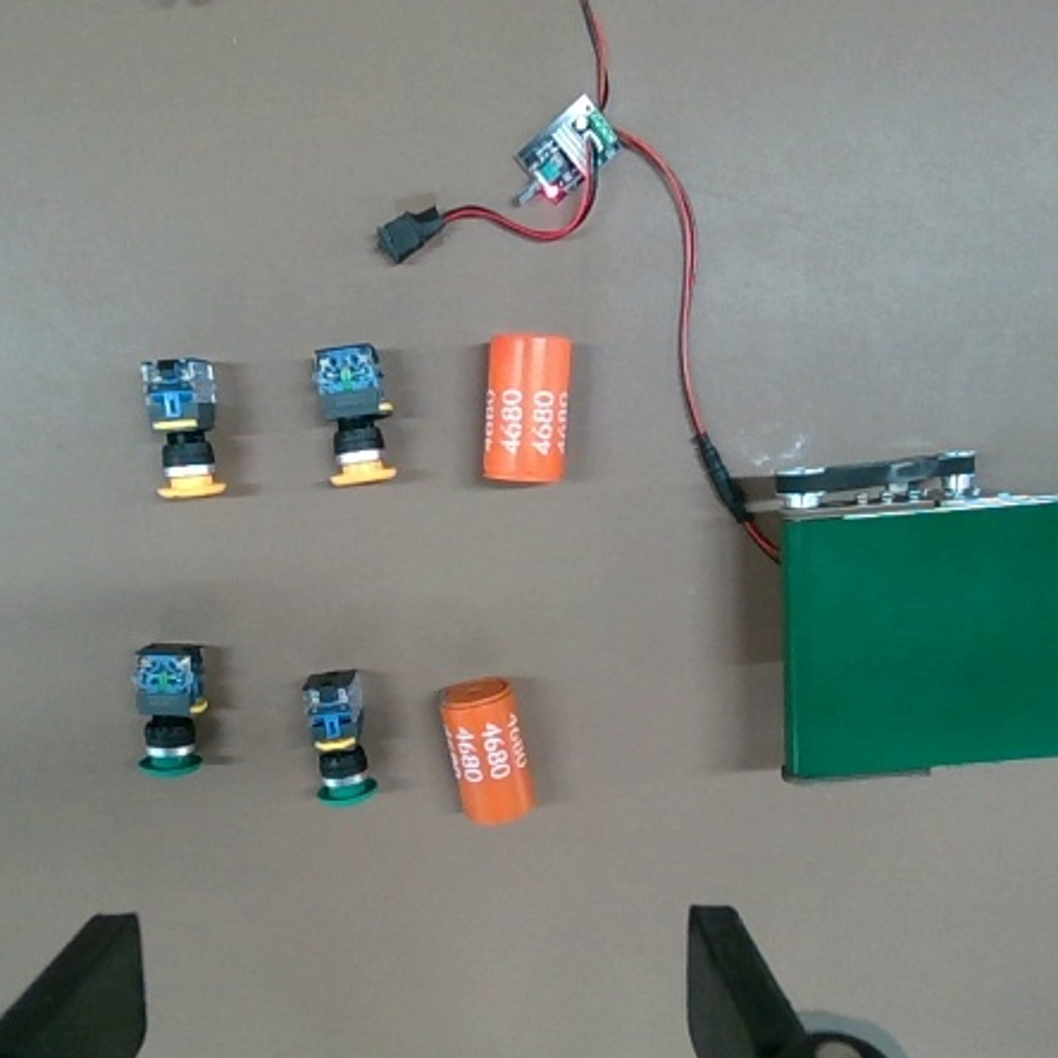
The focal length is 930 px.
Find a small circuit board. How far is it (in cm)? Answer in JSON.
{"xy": [580, 141], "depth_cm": 51.4}
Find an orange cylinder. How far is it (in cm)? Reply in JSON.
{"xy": [480, 708], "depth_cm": 54.7}
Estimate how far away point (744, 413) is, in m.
0.56
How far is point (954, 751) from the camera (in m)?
0.52
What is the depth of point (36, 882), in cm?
60.8
